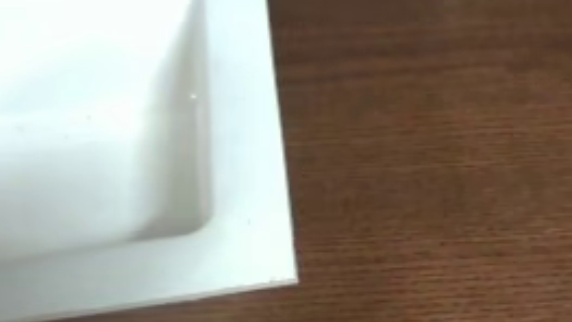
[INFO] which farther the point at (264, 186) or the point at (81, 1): The point at (81, 1)
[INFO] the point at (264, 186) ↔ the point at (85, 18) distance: 9.8 cm
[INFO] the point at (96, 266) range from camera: 15.6 cm
